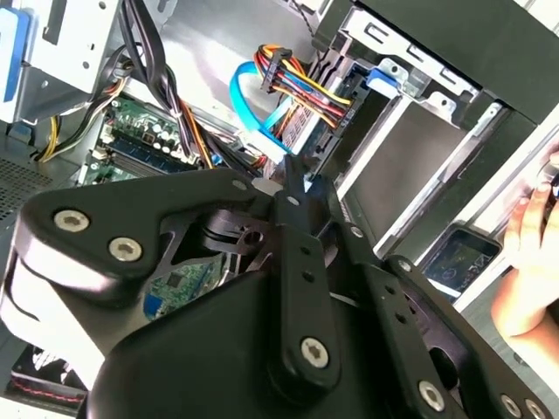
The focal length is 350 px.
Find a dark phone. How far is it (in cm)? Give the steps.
Location: (463, 253)
Endpoints: (439, 282), (479, 234)
Size in pixels = sqrt((479 - 439)^2 + (282 - 234)^2) = 62 px
Actual size ≈ 8.0 cm
Depth = focal length * actual size / size in pixels = 350 * 8.0 / 62 = 45.2 cm
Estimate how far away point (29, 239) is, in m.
0.063
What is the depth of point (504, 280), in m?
0.481
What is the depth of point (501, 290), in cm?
49.5
